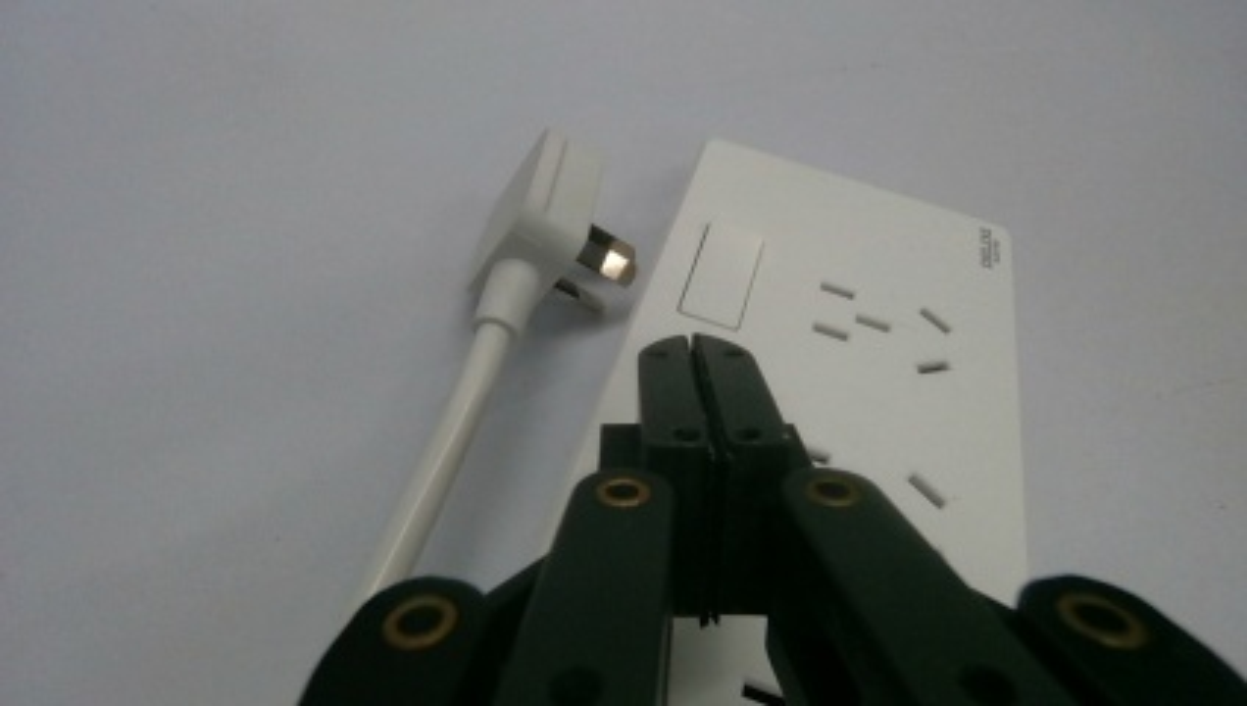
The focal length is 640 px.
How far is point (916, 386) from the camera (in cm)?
13.4
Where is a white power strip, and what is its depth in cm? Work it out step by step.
Pixel: (819, 272)
Edges: (635, 306), (1017, 415)
Apparent span = sqrt((1017 - 635)^2 + (415 - 306)^2) = 397 px
True span ≈ 8.4 cm
Distance from the camera = focal length * true span / apparent span = 640 * 8.4 / 397 = 13.5 cm
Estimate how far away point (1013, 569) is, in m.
0.114
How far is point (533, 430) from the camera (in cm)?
14.7
